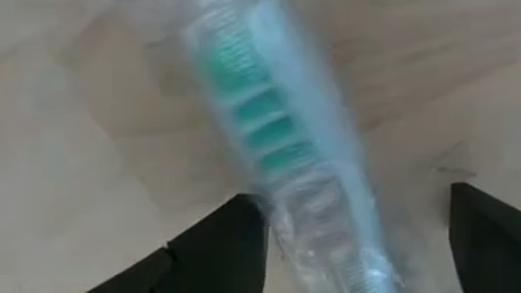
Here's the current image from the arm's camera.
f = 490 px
<question>Before grasping the wrapped toothbrush @ (x=277, y=142), what lateral and vertical alignment move is needed (centimetres)?</question>
<answer>1.8 cm left / 1.4 cm up</answer>
